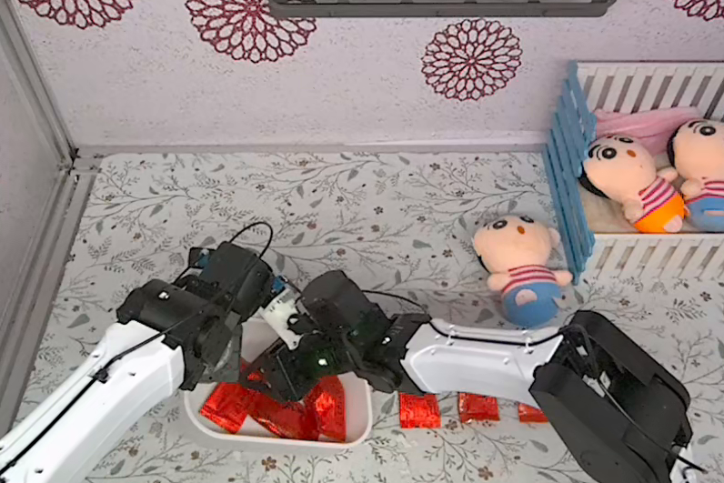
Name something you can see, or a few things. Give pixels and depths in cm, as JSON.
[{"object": "plush doll orange pants", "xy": [622, 167], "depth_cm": 102.8}, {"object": "plush doll blue pants crib", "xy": [714, 155], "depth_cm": 101.7}, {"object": "blue white toy crib", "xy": [657, 172], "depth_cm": 104.7}, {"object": "pink blanket", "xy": [657, 128], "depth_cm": 112.2}]
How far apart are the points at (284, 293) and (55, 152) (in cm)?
66.0
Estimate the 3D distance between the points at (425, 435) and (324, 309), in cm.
28.0
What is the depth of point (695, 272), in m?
1.050
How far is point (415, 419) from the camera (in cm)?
91.2
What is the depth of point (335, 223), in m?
1.134
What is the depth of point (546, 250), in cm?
101.3
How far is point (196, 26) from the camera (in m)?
1.087
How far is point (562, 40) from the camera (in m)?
1.124
